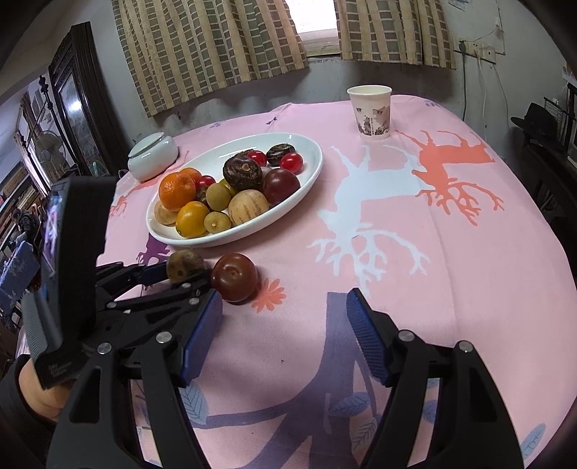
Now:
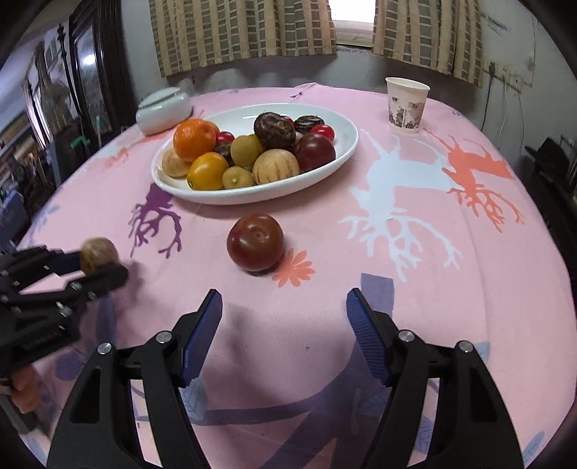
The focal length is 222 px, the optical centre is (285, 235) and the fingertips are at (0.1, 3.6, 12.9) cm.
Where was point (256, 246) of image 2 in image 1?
[232, 283]
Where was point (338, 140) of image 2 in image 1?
[307, 165]
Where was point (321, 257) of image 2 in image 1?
[292, 282]
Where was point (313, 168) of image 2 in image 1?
[280, 201]
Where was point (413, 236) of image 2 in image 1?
[378, 249]
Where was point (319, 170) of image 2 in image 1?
[286, 202]
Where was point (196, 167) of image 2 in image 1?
[181, 216]
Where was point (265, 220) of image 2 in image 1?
[238, 259]
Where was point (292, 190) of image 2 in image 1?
[262, 226]
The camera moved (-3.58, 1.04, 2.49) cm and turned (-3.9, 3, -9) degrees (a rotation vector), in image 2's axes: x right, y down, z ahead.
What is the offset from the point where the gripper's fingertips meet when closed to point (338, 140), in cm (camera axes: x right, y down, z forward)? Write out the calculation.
Same point in image 1: (307, 165)
Lens distortion: too large to triangulate
Depth: about 25.3 cm
Right of the camera: about 6.6 cm
Down from the camera: about -11.8 cm
From the fingertips = (right, down, depth) - fingertips = (6.6, -11.8, 25.3) - (0.1, 3.6, 12.9) = (6.5, -15.4, 12.4) cm
Would the fingertips close on that exact spot? no
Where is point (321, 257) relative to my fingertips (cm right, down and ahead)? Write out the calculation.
Same point in image 1: (292, 282)
Lens distortion: small
Corrected for the turn = (292, 282) rotated by (3.9, -3, 9) degrees = (274, 266)
Parallax in x = 274 - 321 = -47 px
Pixels from centre = 274 - 285 = -11 px
Depth = (focal length * move right - pixels from centre * move ahead) / parallax = (222 * (-3.58) - (-11) * 2.49) / (-47) = (-794.76 - (-27.39)) / (-47) = -767.37 / (-47) = 16.3 cm
Right of the camera = (x - centre x) * depth / focal length = (321 - 285) * 16.3 / 222 = 2.6 cm
Down from the camera = (y - centre y) * depth / focal length = (257 - 235) * 16.3 / 222 = 1.6 cm
From the fingertips = (right, down, depth) - fingertips = (2.6, 1.6, 16.3) - (0.1, 3.6, 12.9) = (2.5, -2.0, 3.4) cm
Would the fingertips close on that exact spot? no
